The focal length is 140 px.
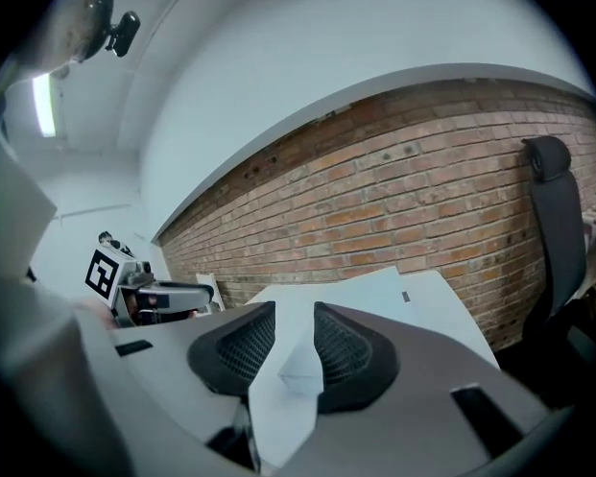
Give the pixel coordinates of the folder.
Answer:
[368, 298]

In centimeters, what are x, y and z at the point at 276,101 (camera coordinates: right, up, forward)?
(-7.6, 50.4, 40.9)

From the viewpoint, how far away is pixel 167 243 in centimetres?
161.0

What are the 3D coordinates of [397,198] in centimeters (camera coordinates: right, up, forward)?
(35.2, 14.0, 44.4)

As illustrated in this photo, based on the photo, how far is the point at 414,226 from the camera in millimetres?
437

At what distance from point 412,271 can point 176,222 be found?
77.13 inches

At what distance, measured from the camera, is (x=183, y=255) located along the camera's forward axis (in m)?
1.362

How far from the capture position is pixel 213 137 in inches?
22.89

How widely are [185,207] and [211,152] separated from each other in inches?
25.96

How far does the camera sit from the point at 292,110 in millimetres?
398

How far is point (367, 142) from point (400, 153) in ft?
0.412

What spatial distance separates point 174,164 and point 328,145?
3.646 feet

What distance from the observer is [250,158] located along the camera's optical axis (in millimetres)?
680

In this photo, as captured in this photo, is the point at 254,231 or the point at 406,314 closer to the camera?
the point at 406,314

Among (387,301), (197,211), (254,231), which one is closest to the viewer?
(387,301)

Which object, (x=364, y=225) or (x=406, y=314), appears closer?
(x=406, y=314)

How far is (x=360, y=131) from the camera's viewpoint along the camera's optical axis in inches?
17.33

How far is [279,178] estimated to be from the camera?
0.632 metres
